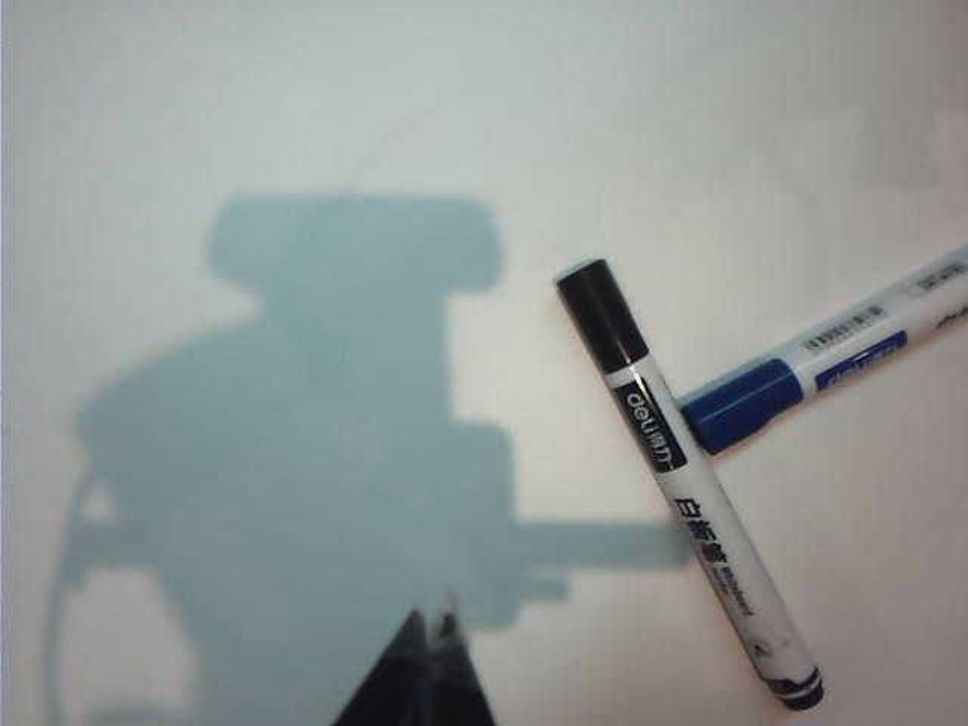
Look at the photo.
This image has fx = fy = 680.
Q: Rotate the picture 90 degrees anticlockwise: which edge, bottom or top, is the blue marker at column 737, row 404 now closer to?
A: Top.
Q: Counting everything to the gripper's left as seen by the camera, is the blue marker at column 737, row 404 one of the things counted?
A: No.
